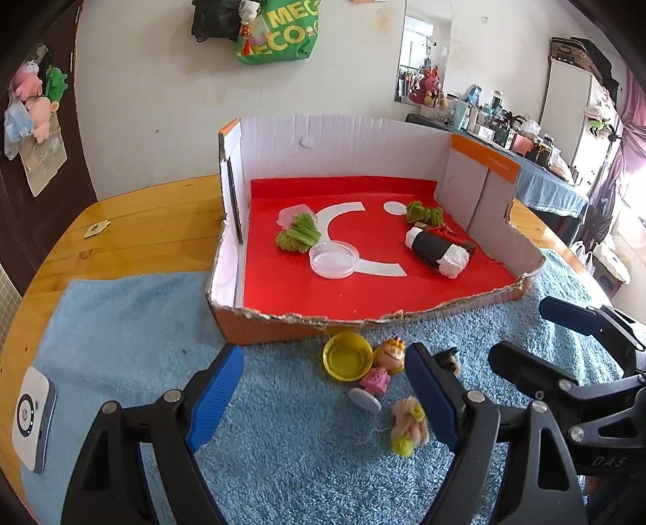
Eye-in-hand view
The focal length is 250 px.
The straight-line distance between the wooden table @ x=141, y=225 and the yellow lid @ x=347, y=355 is 12.4 inches.
Between the wooden table @ x=141, y=225 and the pink-dress figurine @ x=382, y=373, the one closer to the camera is the pink-dress figurine.
In the depth comparison of the small fuzzy doll @ x=408, y=423 and the yellow lid @ x=347, y=355, the closer one is the small fuzzy doll.
Between the cut-down cardboard box @ x=282, y=325 and the black-and-white roll @ x=437, y=250, the nearer to the camera turns out to be the cut-down cardboard box.
Comparing point x=126, y=280 with the blue towel @ x=120, y=335, the object at greater depth is point x=126, y=280.
Point x=202, y=84 is at a depth of 30.7 inches.
Depth-wise, of point x=250, y=476 and point x=280, y=77, the nearer is point x=250, y=476.
